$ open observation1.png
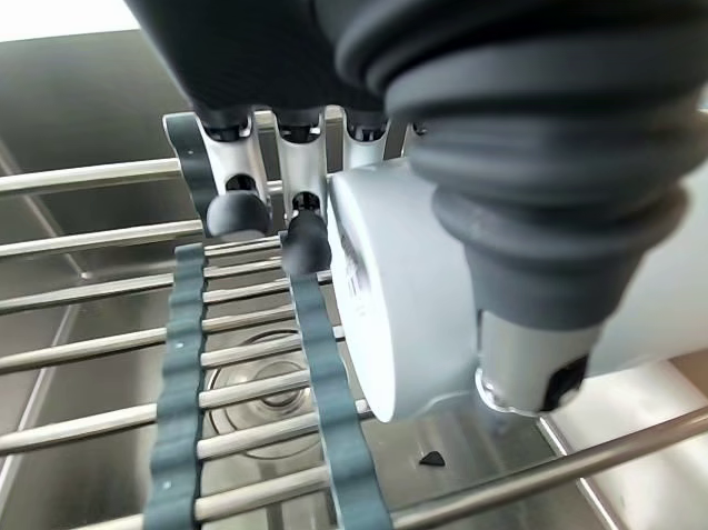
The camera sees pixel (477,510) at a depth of 128 mm.
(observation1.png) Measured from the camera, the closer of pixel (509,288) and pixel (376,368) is pixel (509,288).
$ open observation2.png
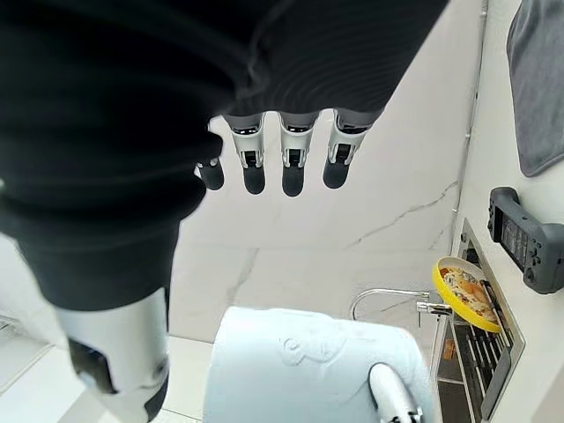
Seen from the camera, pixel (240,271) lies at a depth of 1197 mm.
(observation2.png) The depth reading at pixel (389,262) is 915 mm.
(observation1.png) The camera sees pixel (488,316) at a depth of 71 mm.
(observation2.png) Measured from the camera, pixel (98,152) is 48 mm away.
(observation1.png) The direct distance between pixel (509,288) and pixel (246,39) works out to 68 mm.
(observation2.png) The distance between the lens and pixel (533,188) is 369 mm.
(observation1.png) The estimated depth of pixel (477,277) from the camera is 67 mm.
